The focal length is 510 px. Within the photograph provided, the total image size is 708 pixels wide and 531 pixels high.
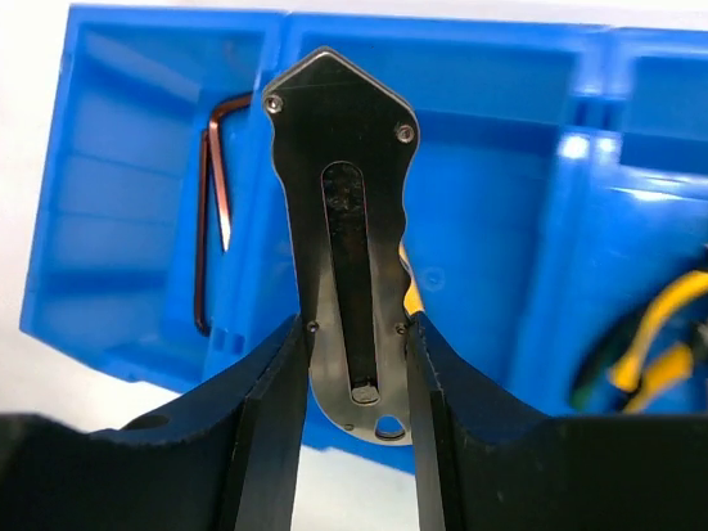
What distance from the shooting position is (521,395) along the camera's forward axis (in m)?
0.211

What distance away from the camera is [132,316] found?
15.48 inches

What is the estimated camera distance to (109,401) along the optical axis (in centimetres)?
44.2

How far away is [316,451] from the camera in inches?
2.24

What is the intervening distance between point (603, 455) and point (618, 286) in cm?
29.5

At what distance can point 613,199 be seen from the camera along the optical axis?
0.963 ft

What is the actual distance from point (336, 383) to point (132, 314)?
1.126ft

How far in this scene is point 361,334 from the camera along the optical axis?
12.2 centimetres

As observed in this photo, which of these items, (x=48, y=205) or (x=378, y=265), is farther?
(x=48, y=205)

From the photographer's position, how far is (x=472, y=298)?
32.5cm

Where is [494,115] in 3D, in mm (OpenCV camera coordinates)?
(86, -93, 308)

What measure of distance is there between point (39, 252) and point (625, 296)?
35.3 centimetres

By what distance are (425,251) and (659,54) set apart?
0.178 metres

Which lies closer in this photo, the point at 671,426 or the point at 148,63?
the point at 671,426

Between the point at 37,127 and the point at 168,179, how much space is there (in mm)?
175

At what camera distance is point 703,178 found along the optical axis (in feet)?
0.906

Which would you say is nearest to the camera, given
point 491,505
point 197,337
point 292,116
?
point 491,505

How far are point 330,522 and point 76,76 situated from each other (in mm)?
324

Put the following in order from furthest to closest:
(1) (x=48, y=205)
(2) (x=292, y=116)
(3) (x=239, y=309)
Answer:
(1) (x=48, y=205) → (3) (x=239, y=309) → (2) (x=292, y=116)

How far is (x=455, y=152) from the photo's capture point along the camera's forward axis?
329mm

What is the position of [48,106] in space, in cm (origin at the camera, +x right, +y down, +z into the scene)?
(-27.7, -14.5, 46.6)

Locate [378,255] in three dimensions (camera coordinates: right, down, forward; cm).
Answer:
(0.6, -0.3, 12.3)

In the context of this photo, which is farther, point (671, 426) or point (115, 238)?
point (115, 238)
